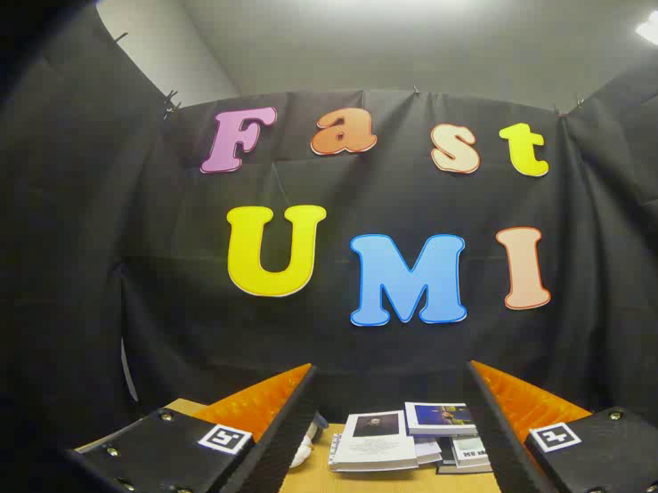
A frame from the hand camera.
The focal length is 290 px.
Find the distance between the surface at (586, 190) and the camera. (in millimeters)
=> 718 mm
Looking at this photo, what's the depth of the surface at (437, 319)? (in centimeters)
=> 80 cm
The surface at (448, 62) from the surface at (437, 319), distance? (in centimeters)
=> 228 cm
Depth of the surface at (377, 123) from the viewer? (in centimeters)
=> 100 cm
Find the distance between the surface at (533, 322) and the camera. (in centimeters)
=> 73 cm
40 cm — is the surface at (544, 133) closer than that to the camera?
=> No
